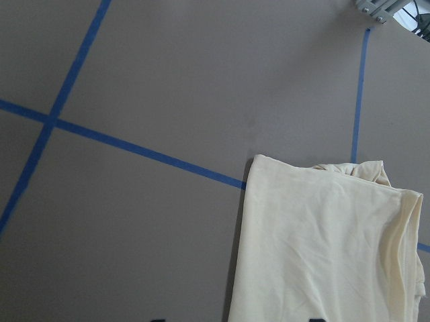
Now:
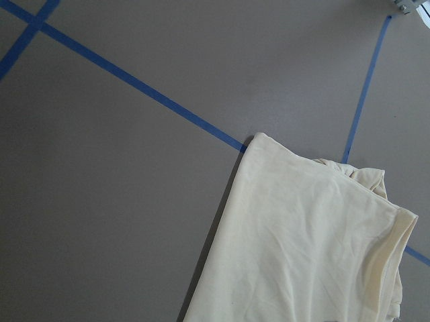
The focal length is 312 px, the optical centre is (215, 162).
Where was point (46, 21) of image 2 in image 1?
[58, 117]
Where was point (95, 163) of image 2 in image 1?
[125, 236]
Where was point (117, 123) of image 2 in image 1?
[138, 194]
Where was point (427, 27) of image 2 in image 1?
[406, 29]
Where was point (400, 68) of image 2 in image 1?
[388, 75]
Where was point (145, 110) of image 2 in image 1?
[161, 176]
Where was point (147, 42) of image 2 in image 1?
[151, 113]
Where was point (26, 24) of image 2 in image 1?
[42, 124]
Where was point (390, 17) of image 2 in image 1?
[368, 29]
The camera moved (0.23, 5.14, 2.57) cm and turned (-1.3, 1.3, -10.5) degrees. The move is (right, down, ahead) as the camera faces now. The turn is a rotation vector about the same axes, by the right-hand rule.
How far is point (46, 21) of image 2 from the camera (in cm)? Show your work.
Same point in image 1: (58, 117)
Lens distortion: small
Corrected for the turn = (58, 117) rotated by (1.3, -1.3, 10.5) degrees = (60, 80)
Shift in y = 80 - 21 = 59 px
Pixels from centre = 80 - 162 = -82 px
Depth = (focal length * move down - pixels from centre * move ahead) / shift = (312 * 5.14 - (-82) * 2.57) / 59 = (1603.68 - (-210.74)) / 59 = 1814.42 / 59 = 30.8 cm
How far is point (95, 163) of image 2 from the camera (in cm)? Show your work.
Same point in image 1: (125, 236)
Lens distortion: small
Corrected for the turn = (125, 236) rotated by (1.3, -1.3, 10.5) degrees = (106, 211)
Shift in y = 211 - 163 = 48 px
Pixels from centre = 211 - 162 = 49 px
Depth = (focal length * move down - pixels from centre * move ahead) / shift = (312 * 5.14 - 49 * 2.57) / 48 = (1603.68 - 125.93) / 48 = 1477.75 / 48 = 30.8 cm
